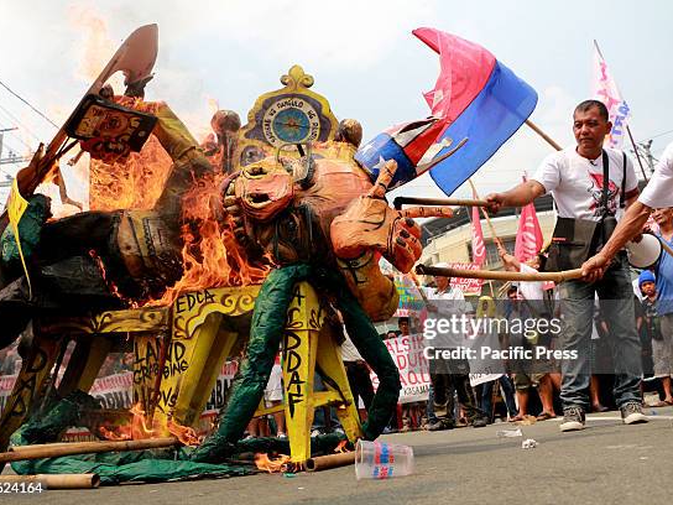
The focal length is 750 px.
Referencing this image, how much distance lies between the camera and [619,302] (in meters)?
5.20

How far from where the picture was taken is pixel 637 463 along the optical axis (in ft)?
9.09

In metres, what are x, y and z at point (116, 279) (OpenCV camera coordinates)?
(-1.43, 0.17, 4.86)

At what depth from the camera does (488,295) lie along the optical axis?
35.1ft

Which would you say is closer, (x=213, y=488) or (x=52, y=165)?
(x=213, y=488)

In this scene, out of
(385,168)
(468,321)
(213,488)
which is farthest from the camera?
(468,321)

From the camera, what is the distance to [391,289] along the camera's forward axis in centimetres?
447

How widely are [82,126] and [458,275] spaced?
244cm

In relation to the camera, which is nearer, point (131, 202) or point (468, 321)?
point (131, 202)

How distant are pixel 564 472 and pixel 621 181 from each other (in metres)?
3.21

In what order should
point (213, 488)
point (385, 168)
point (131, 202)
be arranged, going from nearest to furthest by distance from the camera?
point (213, 488) → point (385, 168) → point (131, 202)

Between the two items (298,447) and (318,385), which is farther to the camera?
(318,385)

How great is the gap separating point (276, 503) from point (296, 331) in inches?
59.7

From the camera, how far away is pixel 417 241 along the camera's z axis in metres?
4.06

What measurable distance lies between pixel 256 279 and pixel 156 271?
638 millimetres

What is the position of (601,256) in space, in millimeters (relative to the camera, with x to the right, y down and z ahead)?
(1474, 24, 4141)

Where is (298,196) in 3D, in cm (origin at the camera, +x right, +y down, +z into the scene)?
(-21, -32, 422)

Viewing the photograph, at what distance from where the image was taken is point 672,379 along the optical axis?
329 inches

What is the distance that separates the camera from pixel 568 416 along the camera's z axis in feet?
16.9

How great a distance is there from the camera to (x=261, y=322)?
4076 mm

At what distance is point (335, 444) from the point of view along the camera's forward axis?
4.77m

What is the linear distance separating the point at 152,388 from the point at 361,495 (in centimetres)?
240

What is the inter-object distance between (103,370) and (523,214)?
7202 millimetres
